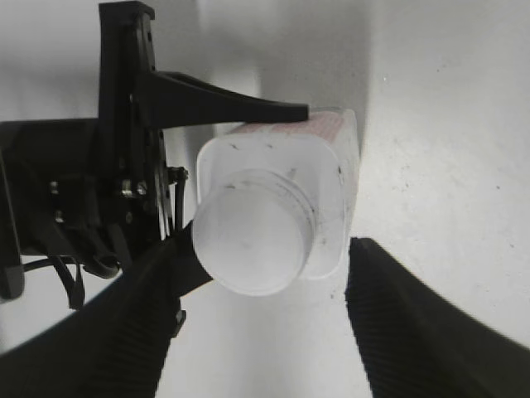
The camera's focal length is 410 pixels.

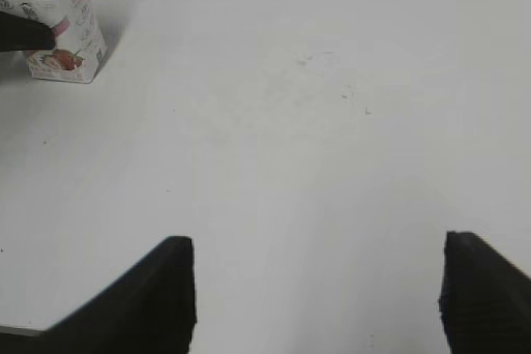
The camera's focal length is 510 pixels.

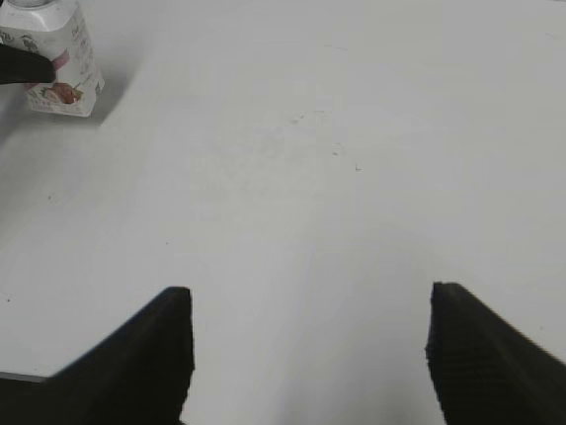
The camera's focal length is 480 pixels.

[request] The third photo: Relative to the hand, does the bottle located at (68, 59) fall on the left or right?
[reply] Left.
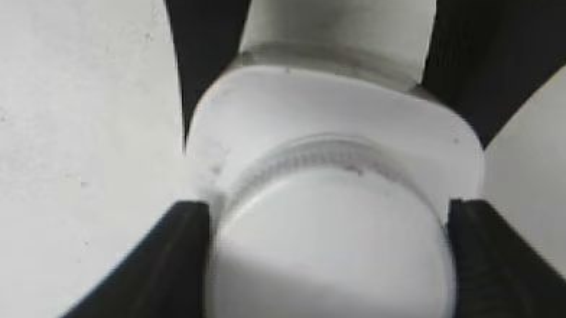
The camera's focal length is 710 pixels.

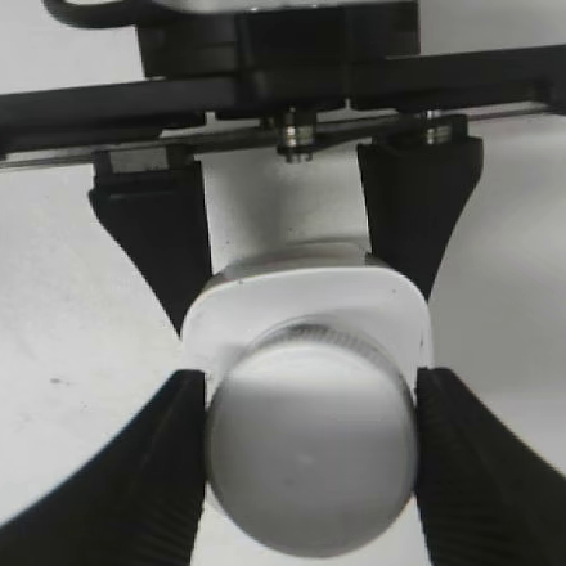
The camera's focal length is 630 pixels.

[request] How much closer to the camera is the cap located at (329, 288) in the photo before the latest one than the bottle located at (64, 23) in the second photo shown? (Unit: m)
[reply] 0.331 m.
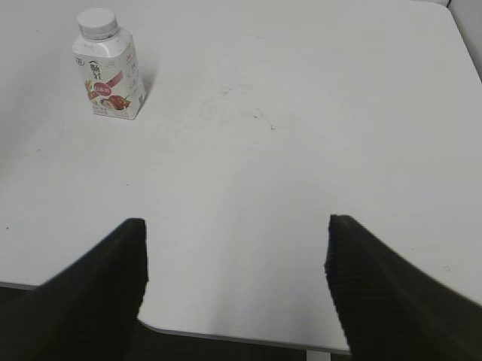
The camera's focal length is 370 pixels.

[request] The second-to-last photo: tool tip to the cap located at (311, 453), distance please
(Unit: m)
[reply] 0.017 m.
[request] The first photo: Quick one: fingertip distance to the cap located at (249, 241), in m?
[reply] 0.009 m.
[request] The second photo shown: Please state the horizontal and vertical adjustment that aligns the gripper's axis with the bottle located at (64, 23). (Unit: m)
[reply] 0.209 m to the left, 0.004 m up.
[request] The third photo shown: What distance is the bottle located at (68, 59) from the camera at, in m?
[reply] 0.421 m.
